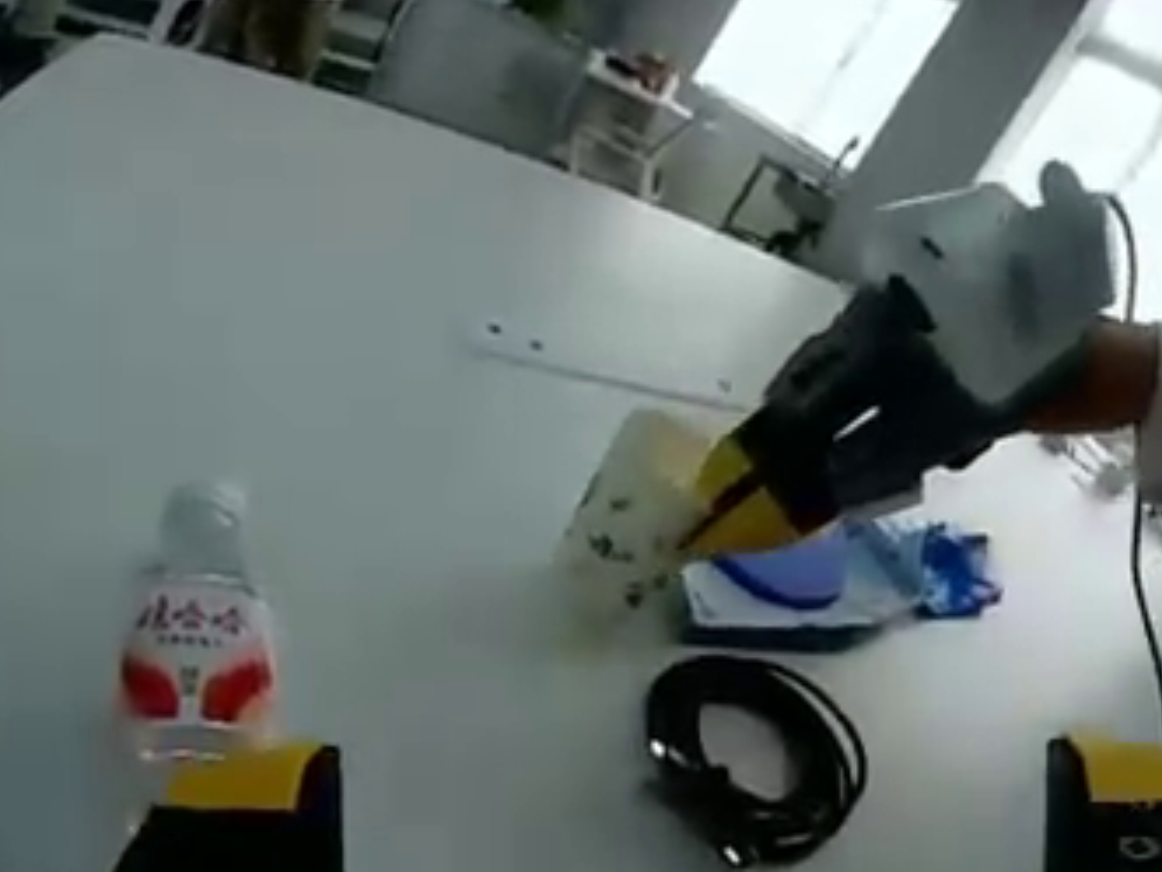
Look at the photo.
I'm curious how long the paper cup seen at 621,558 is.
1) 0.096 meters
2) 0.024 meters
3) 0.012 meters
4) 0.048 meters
1
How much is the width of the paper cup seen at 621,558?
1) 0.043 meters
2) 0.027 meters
1
